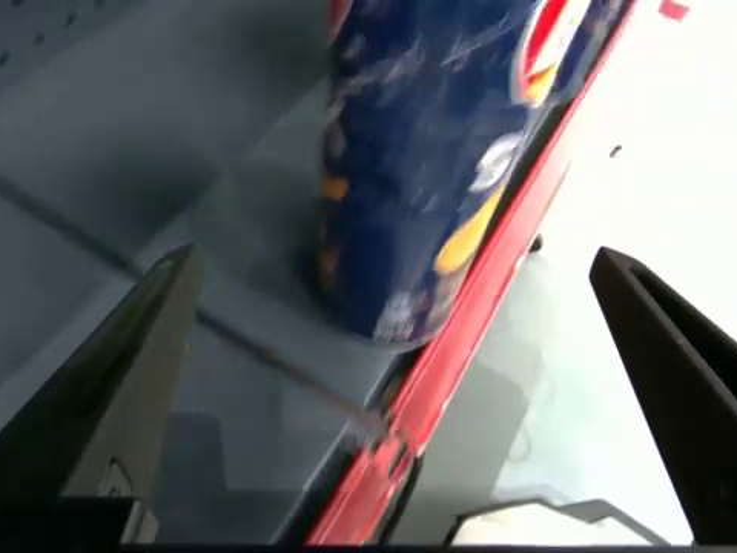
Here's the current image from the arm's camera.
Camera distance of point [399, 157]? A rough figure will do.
136 millimetres
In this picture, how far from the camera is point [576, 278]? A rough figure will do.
1383 millimetres
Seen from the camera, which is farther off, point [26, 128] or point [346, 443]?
Point [26, 128]
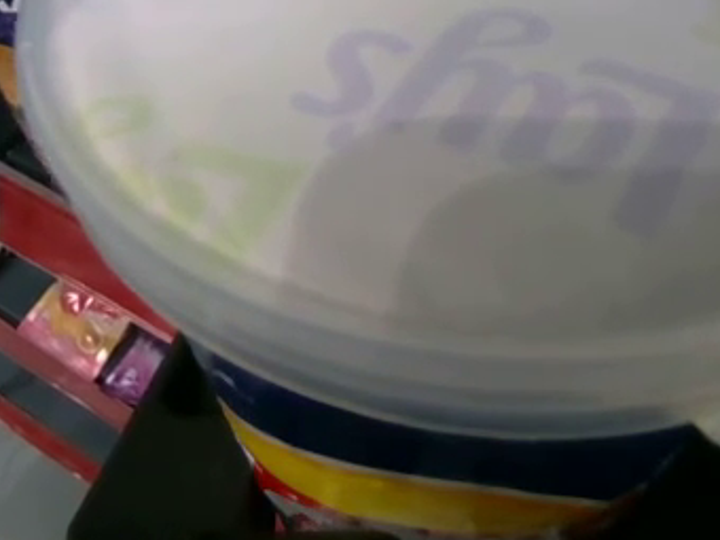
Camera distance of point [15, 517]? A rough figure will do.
1134 millimetres
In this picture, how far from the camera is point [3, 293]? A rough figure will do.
775 millimetres
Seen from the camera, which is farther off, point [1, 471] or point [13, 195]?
Point [1, 471]
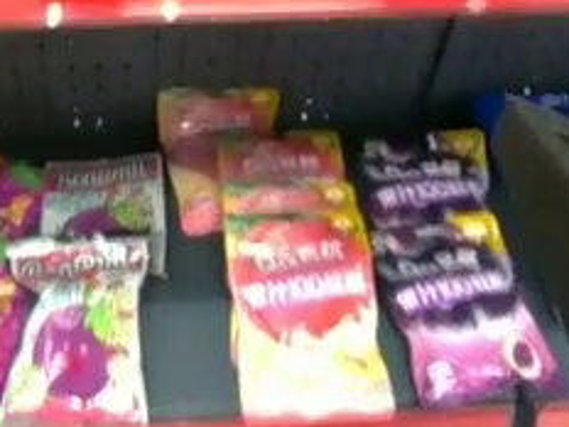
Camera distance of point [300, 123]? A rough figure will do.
781 millimetres
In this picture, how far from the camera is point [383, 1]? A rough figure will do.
295 millimetres
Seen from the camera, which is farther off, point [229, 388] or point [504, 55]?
Point [504, 55]
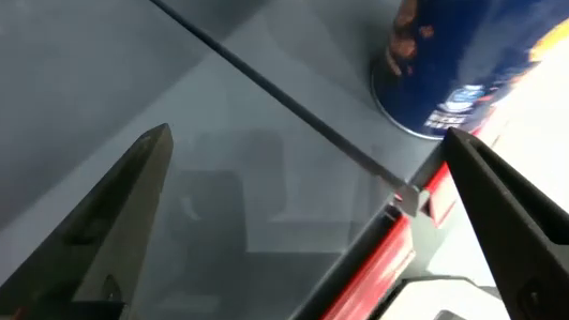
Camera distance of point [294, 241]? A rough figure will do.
169 millimetres
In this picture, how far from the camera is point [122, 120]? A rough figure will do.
196 millimetres
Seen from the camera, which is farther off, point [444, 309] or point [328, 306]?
Point [444, 309]
